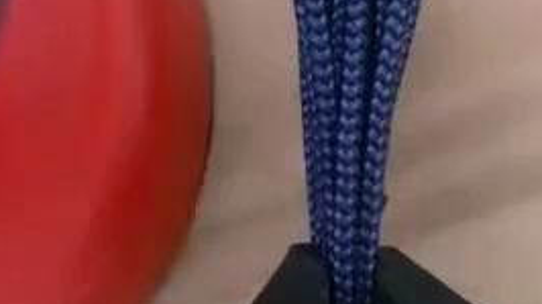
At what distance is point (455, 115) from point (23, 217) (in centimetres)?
8.5

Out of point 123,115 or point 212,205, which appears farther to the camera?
point 212,205

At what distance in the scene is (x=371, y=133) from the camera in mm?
96

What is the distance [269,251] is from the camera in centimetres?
13.8

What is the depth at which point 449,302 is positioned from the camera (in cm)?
8.1

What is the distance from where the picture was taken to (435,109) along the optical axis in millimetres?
133

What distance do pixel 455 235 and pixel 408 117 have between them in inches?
1.00

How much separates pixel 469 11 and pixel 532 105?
23 mm

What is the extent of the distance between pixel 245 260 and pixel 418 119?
46mm

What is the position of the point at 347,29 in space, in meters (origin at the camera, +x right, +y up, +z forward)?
(0.011, 0.018, 0.097)

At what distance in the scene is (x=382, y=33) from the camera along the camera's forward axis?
9.6 centimetres

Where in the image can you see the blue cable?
[345,60]

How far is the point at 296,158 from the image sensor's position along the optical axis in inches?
5.40

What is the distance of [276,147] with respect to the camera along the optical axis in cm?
13.9

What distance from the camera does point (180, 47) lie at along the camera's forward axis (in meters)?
0.132

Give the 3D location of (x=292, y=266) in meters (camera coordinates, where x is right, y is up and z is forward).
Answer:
(0.003, -0.017, 0.097)
